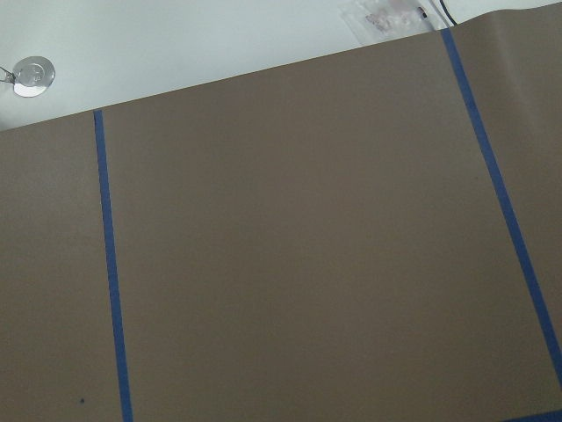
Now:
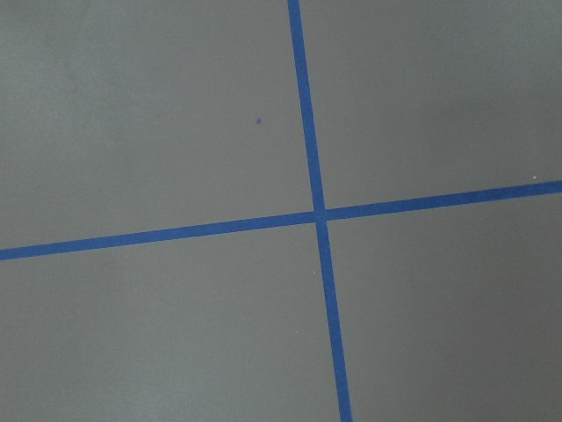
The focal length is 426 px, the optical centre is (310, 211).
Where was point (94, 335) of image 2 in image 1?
out of view
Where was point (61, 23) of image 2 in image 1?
out of view
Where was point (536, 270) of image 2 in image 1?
out of view
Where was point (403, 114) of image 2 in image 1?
[211, 384]
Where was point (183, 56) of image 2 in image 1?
[21, 337]
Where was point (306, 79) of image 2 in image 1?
[127, 354]
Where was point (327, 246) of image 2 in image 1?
out of view
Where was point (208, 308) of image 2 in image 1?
out of view
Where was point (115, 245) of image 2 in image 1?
out of view
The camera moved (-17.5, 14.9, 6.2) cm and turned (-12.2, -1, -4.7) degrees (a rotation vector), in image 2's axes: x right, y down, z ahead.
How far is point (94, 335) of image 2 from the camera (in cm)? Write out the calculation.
Match in image 1: out of view, so can't triangulate
Depth by eye ≈ 38.1 cm
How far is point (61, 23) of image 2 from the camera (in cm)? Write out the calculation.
Match in image 1: out of view, so can't triangulate
Depth by eye ≈ 39.4 cm
